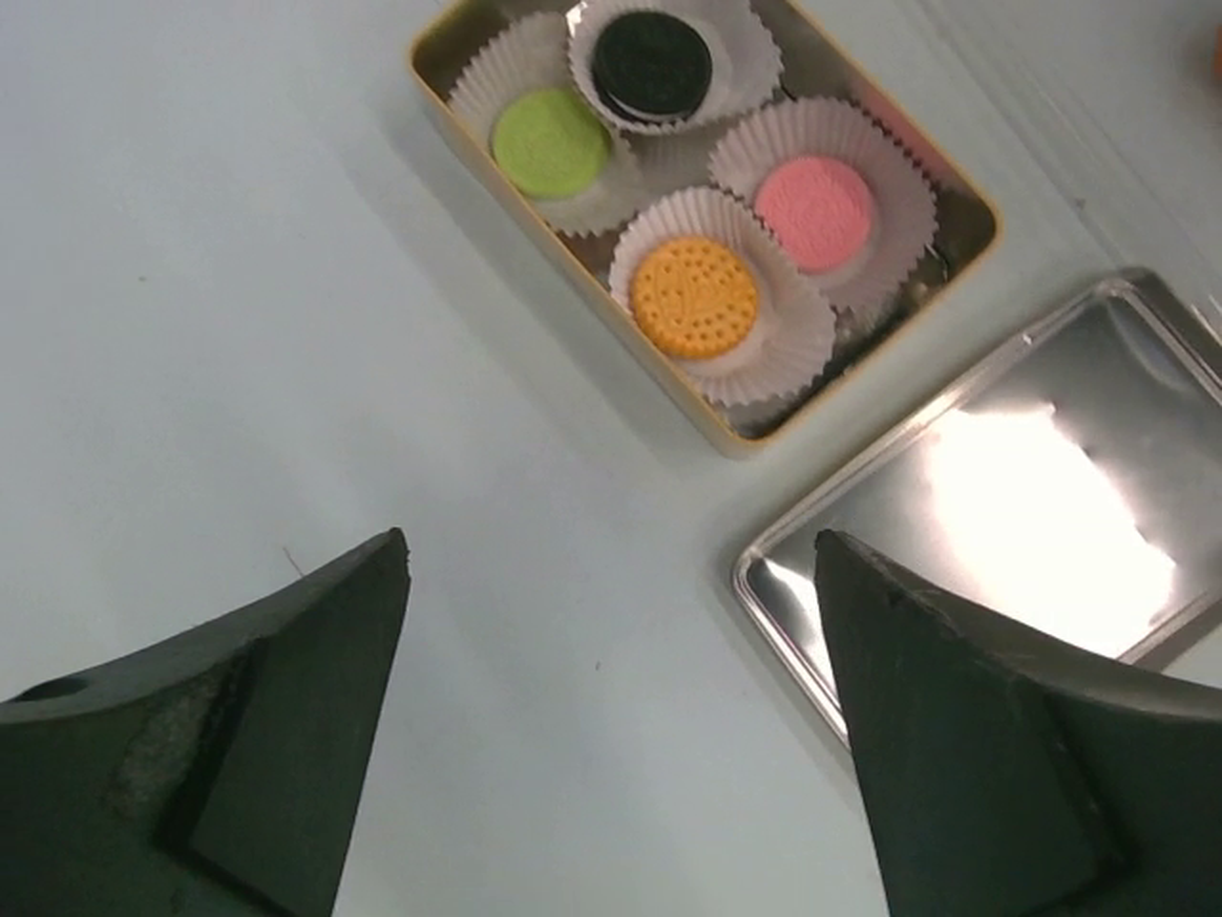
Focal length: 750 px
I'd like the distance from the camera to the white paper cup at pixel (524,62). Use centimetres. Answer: It's roughly 28.8 centimeters from the lens.
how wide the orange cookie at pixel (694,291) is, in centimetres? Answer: Around 4.7 centimeters, I'd say.
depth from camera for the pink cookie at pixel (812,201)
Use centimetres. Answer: The pink cookie at pixel (812,201) sits about 27.9 centimeters away.
